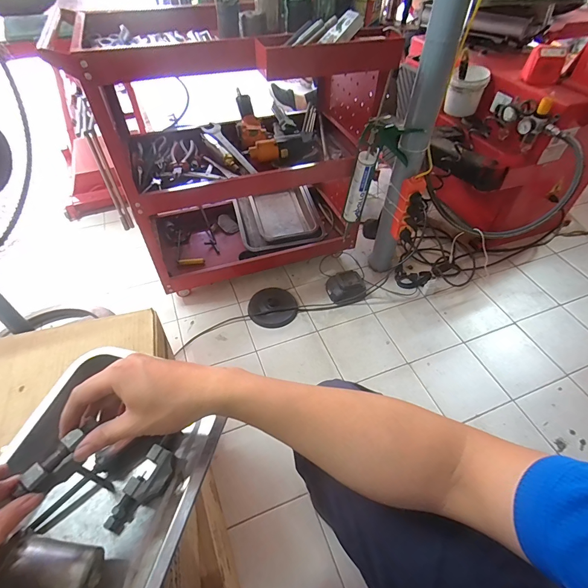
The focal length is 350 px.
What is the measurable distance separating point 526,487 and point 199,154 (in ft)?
3.426

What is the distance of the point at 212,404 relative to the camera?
0.303m

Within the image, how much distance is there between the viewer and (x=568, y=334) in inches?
40.54

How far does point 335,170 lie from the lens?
1178 mm

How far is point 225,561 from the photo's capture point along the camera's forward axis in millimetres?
594

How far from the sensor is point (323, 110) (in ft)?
3.775

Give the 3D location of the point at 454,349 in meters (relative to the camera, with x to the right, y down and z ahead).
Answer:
(0.470, 0.164, 1.015)

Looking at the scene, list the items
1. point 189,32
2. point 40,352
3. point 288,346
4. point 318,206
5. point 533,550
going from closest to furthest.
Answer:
point 533,550 → point 40,352 → point 189,32 → point 288,346 → point 318,206

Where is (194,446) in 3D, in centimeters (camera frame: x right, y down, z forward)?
(-11.8, 18.1, 41.1)

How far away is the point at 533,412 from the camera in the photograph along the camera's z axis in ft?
2.894

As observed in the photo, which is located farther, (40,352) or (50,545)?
(40,352)

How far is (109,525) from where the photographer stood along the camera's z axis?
1.146ft

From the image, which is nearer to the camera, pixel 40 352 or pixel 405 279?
pixel 40 352

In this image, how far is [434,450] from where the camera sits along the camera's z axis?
0.295 meters

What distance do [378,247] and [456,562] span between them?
3.129 feet

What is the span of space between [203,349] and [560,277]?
1.216 metres

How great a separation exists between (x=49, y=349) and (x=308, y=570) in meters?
0.636

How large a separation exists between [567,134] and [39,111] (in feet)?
5.906

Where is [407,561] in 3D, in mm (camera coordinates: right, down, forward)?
(107, 251, 325)

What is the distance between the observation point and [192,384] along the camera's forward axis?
30.4 cm

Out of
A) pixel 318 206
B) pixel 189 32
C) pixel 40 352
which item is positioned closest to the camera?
pixel 40 352

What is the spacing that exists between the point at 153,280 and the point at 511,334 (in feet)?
3.738

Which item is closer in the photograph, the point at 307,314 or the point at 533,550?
the point at 533,550
